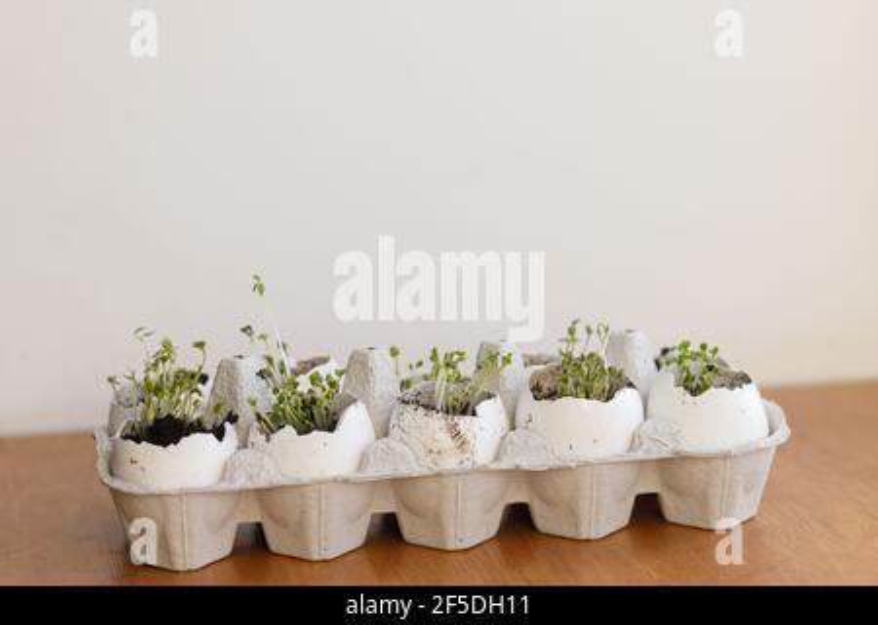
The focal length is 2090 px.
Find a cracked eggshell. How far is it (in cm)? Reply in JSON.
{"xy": [584, 422], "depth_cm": 75.5}
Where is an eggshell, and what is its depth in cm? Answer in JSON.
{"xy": [709, 415], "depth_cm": 76.1}
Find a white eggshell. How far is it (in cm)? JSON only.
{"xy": [174, 461], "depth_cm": 72.5}
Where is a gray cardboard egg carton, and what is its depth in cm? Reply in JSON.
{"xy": [447, 499], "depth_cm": 74.5}
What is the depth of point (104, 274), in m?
0.893
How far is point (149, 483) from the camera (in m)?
0.724
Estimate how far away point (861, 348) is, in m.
0.996
